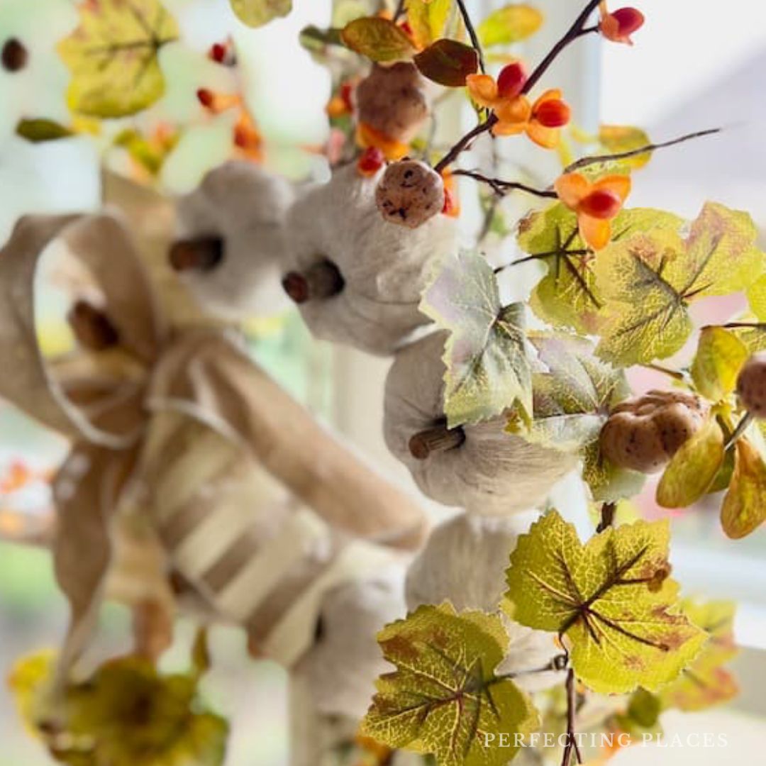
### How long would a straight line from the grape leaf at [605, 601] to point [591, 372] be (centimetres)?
About 7.0 cm.

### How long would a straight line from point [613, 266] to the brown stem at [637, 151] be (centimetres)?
About 4.3 cm.

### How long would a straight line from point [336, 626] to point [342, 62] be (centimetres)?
About 22.5 cm.

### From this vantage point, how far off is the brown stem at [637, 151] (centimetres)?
About 51.2 cm.

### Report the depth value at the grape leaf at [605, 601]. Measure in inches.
About 19.5 in.

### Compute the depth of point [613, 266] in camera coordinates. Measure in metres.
About 0.493 m.

